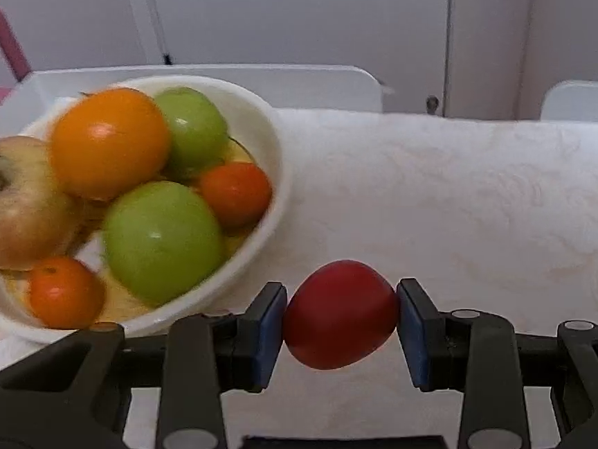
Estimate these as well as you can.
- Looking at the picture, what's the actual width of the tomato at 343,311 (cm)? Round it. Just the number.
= 3
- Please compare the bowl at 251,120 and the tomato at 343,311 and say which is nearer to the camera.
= tomato
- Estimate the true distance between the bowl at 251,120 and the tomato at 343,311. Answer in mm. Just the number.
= 187
